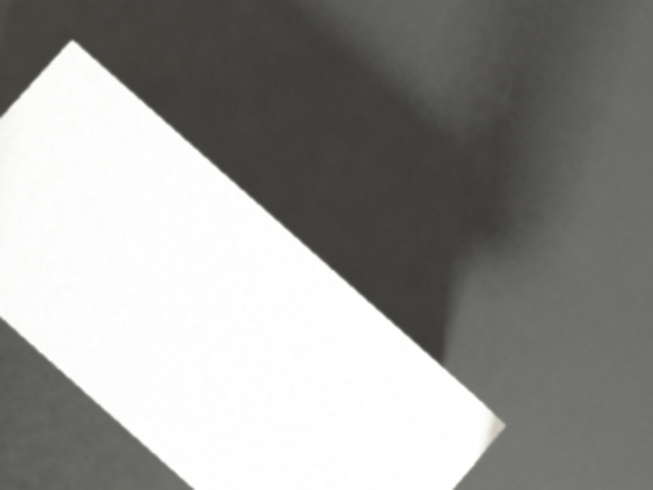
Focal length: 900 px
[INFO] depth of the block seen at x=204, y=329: 14.9cm
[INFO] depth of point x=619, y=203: 20.4cm
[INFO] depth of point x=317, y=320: 15.2cm
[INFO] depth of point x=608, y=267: 20.3cm
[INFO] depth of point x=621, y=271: 20.4cm
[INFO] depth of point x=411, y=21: 19.8cm
